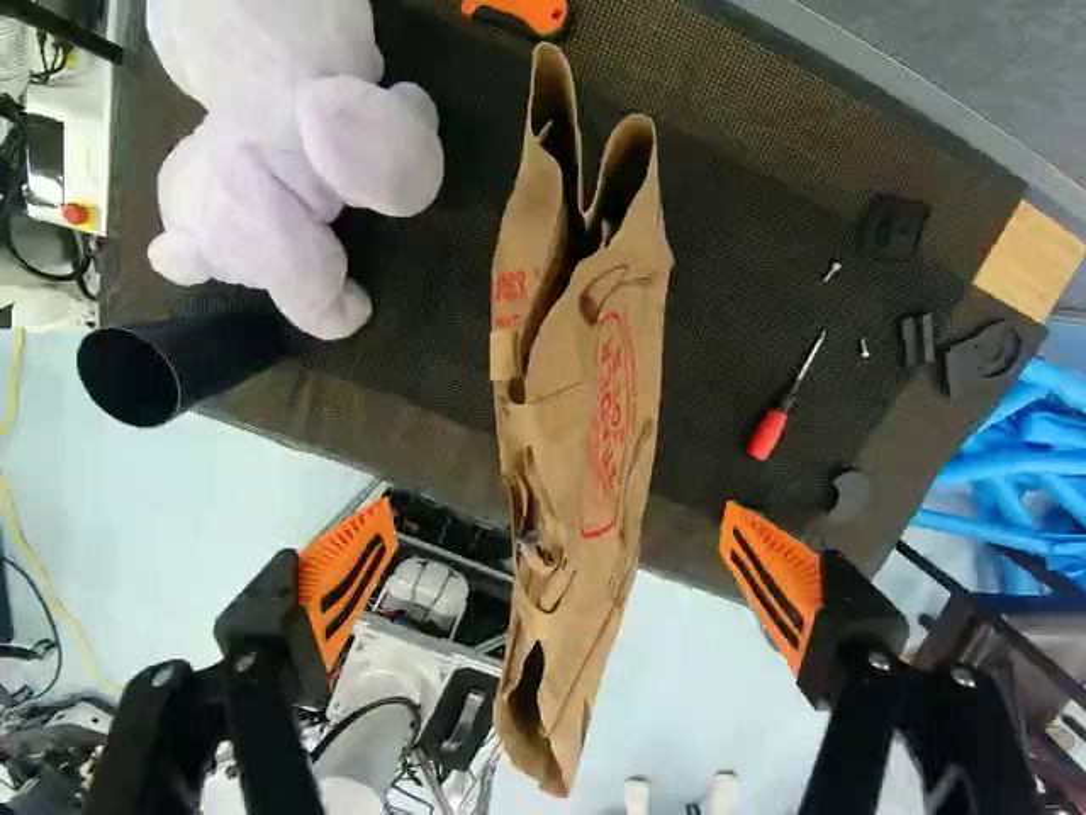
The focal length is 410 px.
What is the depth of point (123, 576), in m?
1.356
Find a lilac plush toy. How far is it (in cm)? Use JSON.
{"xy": [280, 119], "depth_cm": 27.0}
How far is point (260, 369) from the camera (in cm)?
46.1
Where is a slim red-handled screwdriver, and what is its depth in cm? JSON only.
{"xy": [769, 432], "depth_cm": 50.1}
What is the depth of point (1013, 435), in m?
1.078
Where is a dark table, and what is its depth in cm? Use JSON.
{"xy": [730, 221], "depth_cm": 44.6}
